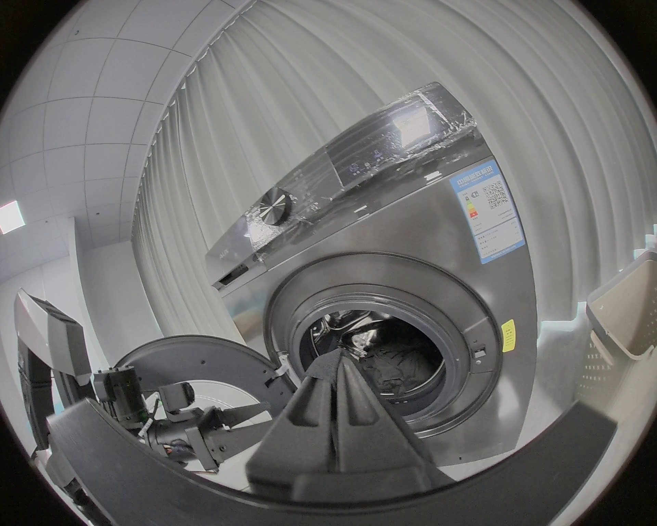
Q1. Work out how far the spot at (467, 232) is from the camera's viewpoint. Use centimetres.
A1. 18.0

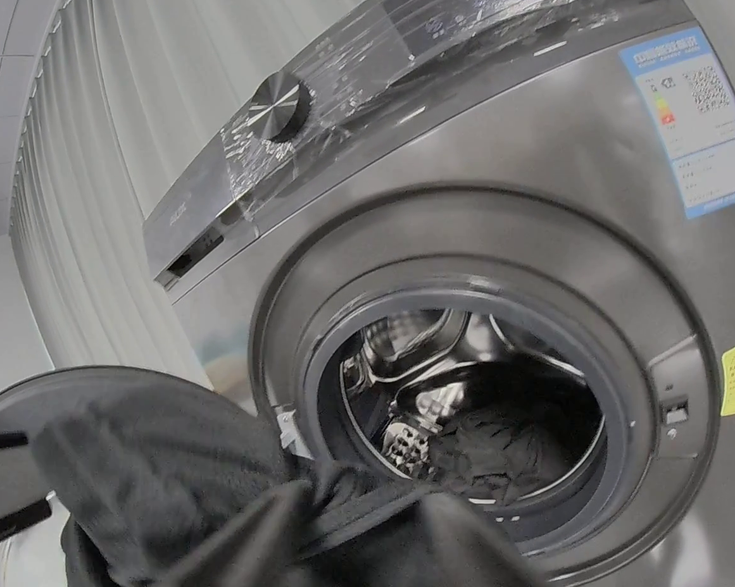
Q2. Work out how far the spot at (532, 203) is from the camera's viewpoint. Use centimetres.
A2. 20.3

